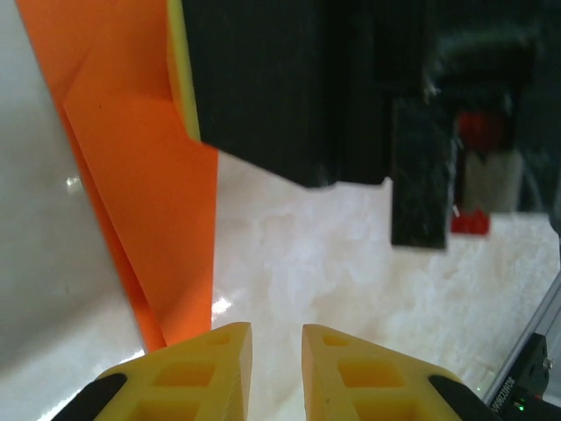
Shift the hand to face the orange paper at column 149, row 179: how much over and up or down?
1.7 in left and 1.2 in up to line up with the orange paper.
At what distance from the camera does the orange paper appear?
It's 4.6 in away.
